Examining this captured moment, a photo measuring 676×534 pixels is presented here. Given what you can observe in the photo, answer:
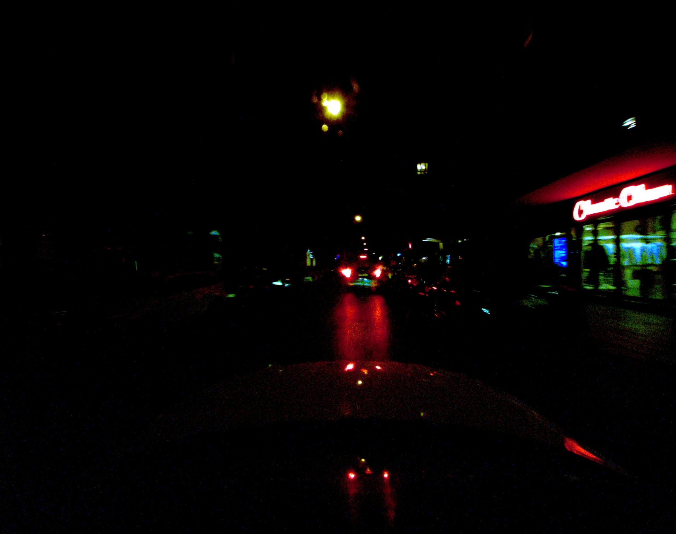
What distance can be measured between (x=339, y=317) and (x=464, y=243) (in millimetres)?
15040

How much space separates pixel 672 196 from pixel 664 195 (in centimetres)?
13

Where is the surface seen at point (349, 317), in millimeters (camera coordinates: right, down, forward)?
(183, 1444, 7106)

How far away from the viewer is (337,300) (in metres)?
10.2

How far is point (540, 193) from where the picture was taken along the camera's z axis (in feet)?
27.9

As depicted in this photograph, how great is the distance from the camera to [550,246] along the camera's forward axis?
10.4 metres

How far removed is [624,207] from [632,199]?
289 mm

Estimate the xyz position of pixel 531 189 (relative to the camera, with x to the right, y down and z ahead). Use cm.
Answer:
(606, -239, 811)

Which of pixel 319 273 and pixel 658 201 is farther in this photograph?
pixel 319 273

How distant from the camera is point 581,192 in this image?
324 inches

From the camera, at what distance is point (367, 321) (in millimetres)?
6715

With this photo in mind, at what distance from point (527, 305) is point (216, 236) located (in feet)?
48.5

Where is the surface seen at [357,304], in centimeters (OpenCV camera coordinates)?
(54, 137, 913)

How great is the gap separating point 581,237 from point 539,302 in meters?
8.88

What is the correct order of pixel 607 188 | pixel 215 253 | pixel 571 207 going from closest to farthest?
pixel 607 188, pixel 571 207, pixel 215 253

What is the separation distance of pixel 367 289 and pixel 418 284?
4807 millimetres

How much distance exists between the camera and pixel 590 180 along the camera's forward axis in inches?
279

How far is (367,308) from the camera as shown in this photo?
333 inches

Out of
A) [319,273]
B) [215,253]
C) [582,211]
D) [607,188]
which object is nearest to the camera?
[607,188]

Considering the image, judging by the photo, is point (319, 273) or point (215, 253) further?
point (319, 273)

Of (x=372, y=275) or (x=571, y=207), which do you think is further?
(x=372, y=275)

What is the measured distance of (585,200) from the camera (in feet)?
26.2

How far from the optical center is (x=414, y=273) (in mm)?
8970
